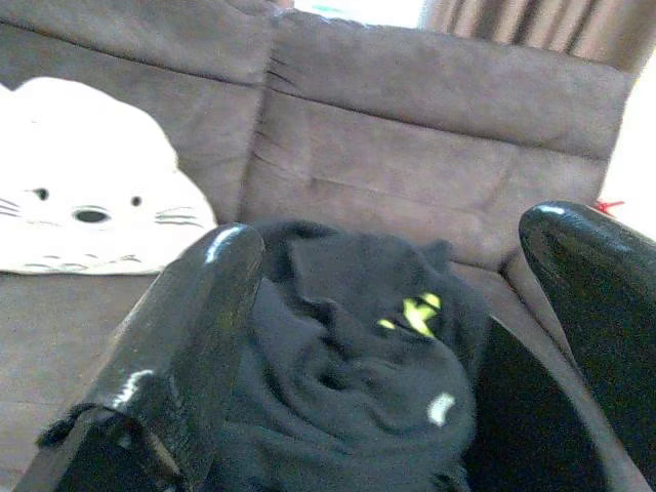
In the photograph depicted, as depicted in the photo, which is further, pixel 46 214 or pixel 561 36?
pixel 561 36

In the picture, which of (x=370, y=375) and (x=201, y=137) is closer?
(x=370, y=375)

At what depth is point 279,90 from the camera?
962 millimetres

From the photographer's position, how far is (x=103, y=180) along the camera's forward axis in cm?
61.3

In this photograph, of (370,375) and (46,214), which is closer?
(370,375)

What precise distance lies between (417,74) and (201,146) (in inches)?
20.45

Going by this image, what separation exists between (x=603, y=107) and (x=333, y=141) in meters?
0.652

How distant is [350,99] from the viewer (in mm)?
954

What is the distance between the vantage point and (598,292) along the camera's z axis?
0.076 meters

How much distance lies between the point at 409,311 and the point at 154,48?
2.840 ft

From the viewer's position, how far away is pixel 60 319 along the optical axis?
1.992 ft

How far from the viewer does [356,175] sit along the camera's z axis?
95.0 cm

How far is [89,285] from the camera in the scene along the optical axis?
0.661m

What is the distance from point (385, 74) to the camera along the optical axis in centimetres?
94.4

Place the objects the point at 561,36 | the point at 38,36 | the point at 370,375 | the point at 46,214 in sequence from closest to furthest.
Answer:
the point at 370,375, the point at 46,214, the point at 38,36, the point at 561,36

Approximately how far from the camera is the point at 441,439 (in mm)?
232

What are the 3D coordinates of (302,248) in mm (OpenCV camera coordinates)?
(-21, 5, 334)

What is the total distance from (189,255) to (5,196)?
66.0 centimetres

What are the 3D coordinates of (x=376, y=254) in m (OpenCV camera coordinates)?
(0.042, 0.011, 0.364)

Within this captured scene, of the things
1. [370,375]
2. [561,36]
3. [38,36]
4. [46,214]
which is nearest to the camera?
[370,375]

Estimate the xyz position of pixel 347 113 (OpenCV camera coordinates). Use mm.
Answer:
(45, -299, 959)

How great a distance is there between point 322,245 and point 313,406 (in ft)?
0.459

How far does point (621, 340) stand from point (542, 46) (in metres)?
1.420
